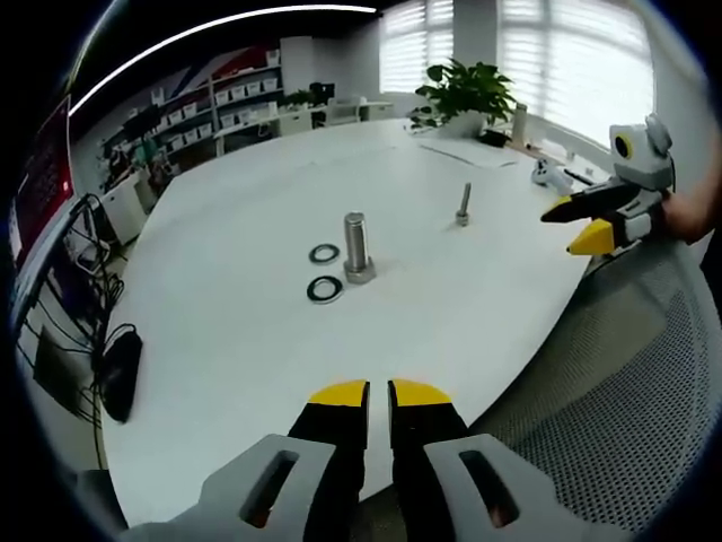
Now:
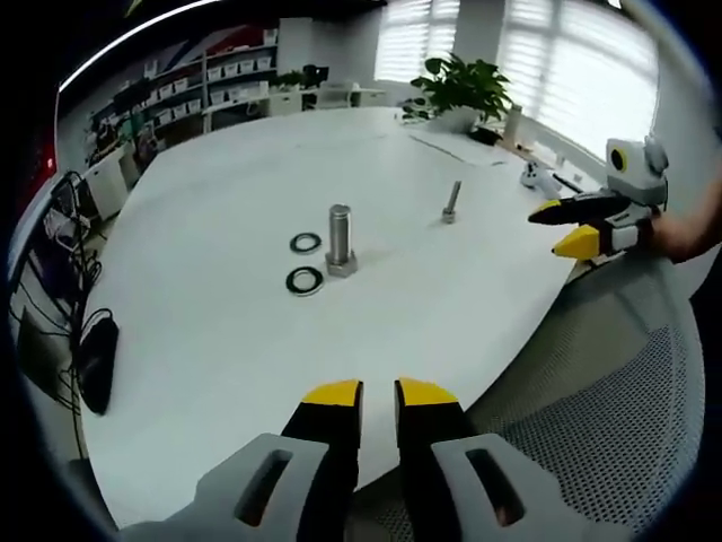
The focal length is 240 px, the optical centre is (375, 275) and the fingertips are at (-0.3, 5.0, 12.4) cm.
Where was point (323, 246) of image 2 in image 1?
[341, 256]
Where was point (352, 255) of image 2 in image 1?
[369, 262]
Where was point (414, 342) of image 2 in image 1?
[431, 345]
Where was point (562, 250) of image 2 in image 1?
[576, 248]
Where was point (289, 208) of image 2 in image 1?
[306, 222]
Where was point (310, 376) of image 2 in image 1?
[327, 378]
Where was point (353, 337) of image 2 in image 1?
[372, 341]
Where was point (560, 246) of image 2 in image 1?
[574, 245]
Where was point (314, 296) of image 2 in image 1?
[334, 304]
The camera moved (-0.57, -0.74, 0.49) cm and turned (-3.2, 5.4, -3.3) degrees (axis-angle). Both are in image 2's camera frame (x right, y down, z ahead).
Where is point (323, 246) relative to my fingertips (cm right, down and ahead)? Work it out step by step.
Match in image 1: (341, 256)
Lens distortion: small
Without the rotation = (341, 256) rotated by (3.2, -5.4, 3.3) degrees = (319, 239)
Parallax in y = 239 − 246 = -7 px, too small to triangulate
Depth ≈ 26.2 cm
Right of the camera = (x − centre x) × depth ÷ focal length = (323 − 375) × 26.2 ÷ 240 = -5.7 cm
Down from the camera = (y − centre y) × depth ÷ focal length = (246 − 275) × 26.2 ÷ 240 = -3.2 cm
Offset = (right, down, depth) − fingertips = (-5.7, -3.2, 26.2) − (-0.3, 5.0, 12.4) = (-5.4, -8.2, 13.8) cm
Between the fingers? no
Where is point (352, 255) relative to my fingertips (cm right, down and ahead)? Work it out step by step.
Match in image 1: (369, 262)
Lens distortion: small
Without the rotation = (369, 262) rotated by (3.2, -5.4, 3.3) degrees = (347, 247)
Parallax in y = 247 − 255 = -8 px, too small to triangulate
Depth ≈ 23.8 cm
Right of the camera = (x − centre x) × depth ÷ focal length = (352 − 375) × 23.8 ÷ 240 = -2.3 cm
Down from the camera = (y − centre y) × depth ÷ focal length = (255 − 275) × 23.8 ÷ 240 = -2.0 cm
Offset = (right, down, depth) − fingertips = (-2.3, -2.0, 23.8) − (-0.3, 5.0, 12.4) = (-2.0, -7.0, 11.4) cm
Between the fingers? no
